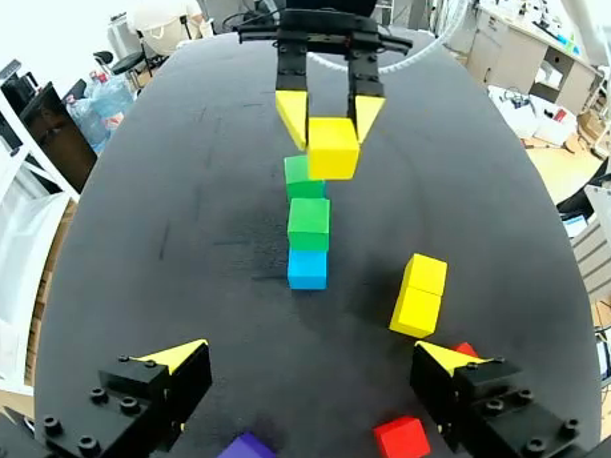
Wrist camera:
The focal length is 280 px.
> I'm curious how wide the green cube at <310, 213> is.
The green cube at <310, 213>: about 30 millimetres.
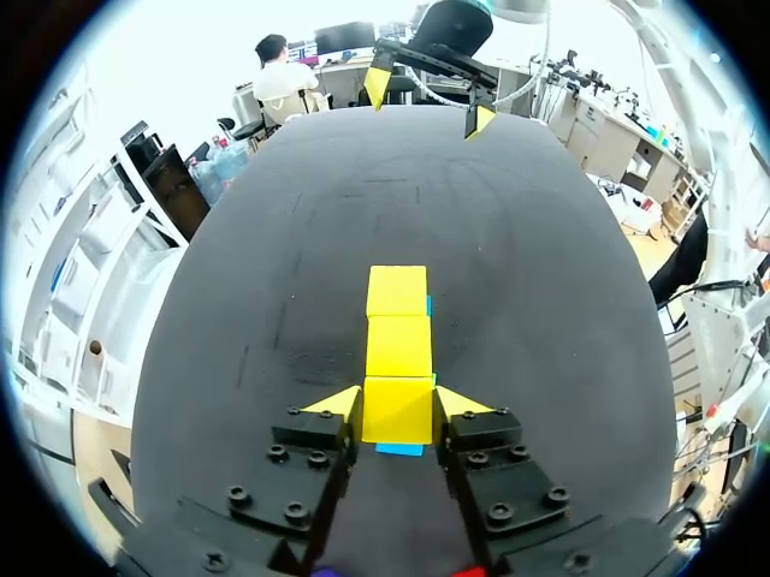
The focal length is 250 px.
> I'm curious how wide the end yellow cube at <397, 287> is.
The end yellow cube at <397, 287>: about 30 millimetres.
